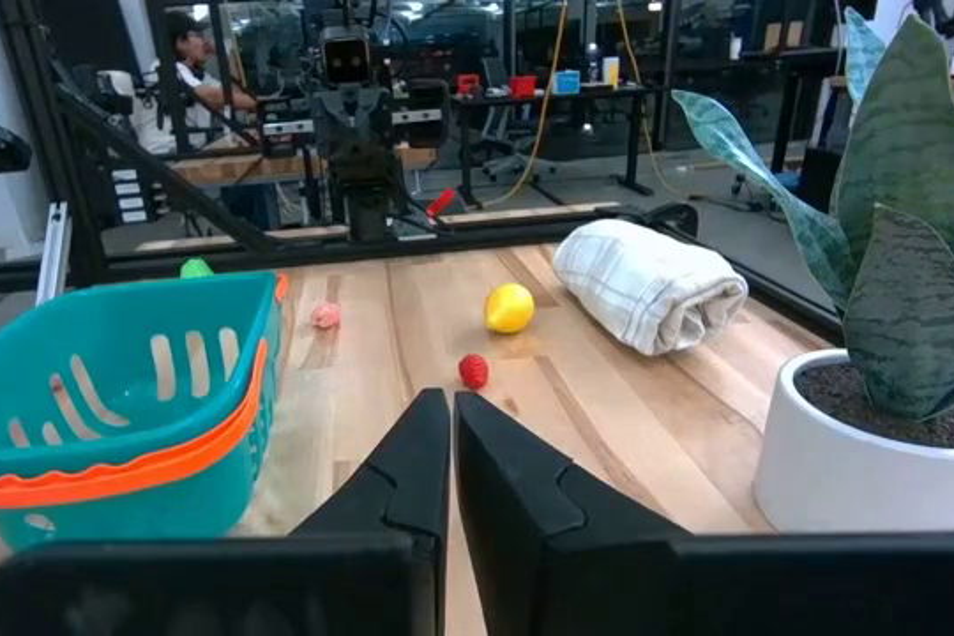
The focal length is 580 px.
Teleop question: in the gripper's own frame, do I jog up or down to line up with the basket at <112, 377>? down
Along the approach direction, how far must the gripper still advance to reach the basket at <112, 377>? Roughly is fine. 29 centimeters
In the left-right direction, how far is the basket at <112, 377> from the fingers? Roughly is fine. left: 24 centimeters
